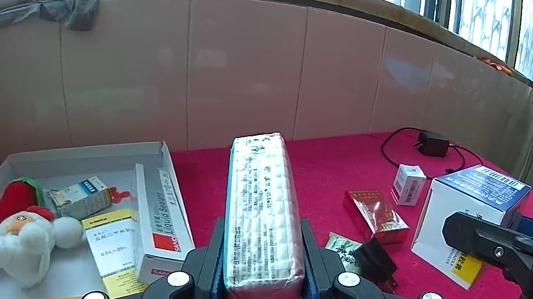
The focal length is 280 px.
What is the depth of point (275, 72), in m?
0.465
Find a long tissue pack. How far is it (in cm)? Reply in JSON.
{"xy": [263, 238], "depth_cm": 9.1}
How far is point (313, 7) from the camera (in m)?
0.482
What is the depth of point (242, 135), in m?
0.495
